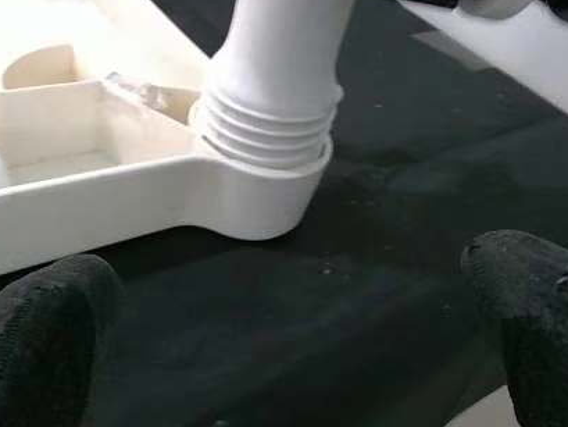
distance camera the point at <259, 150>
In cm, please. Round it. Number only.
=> 20
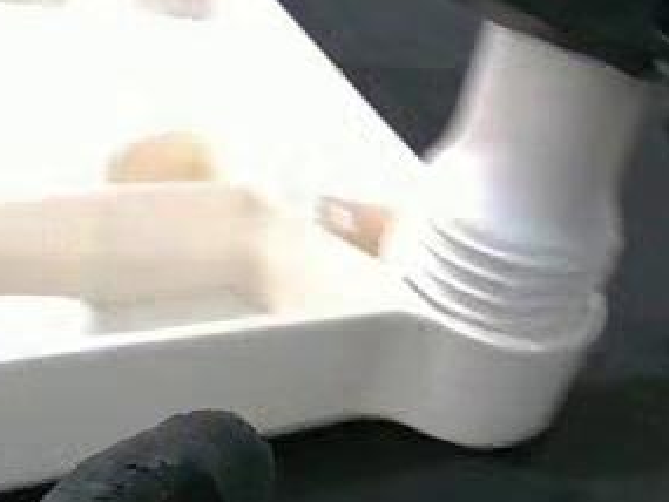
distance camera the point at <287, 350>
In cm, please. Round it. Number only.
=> 22
